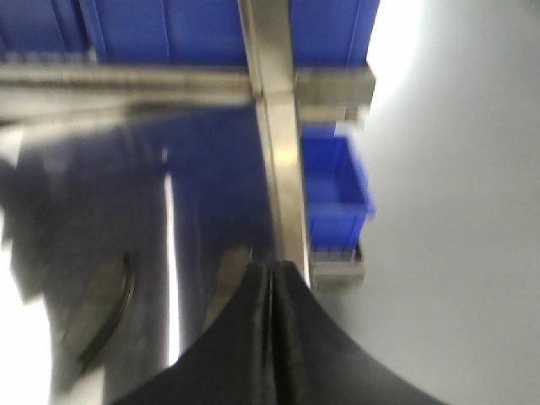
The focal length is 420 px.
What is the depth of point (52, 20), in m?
0.672
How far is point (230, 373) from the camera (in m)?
0.069
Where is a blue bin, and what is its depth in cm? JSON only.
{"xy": [343, 221], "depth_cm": 104.4}
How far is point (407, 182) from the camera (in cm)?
163.2
